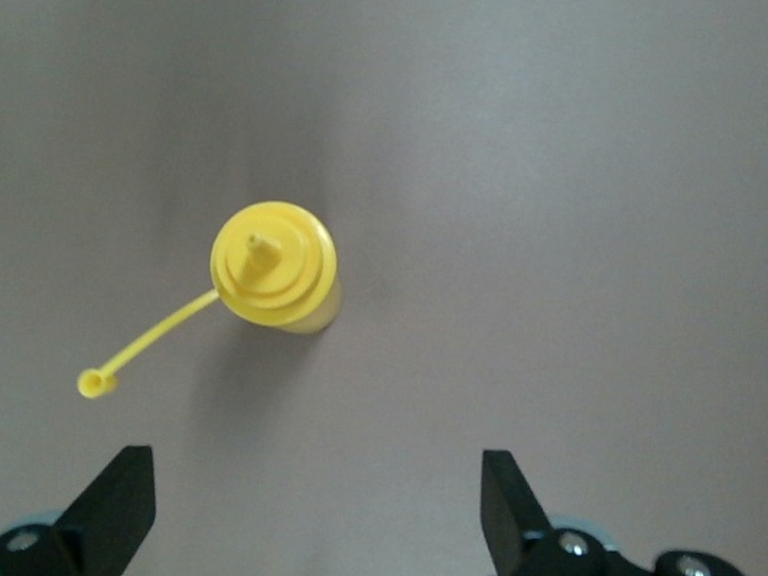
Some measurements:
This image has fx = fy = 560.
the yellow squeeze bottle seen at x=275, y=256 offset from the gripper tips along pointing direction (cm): 4.3
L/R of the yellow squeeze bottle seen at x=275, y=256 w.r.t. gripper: left
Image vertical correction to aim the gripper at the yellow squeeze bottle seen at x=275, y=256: up
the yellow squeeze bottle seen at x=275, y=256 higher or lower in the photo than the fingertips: higher
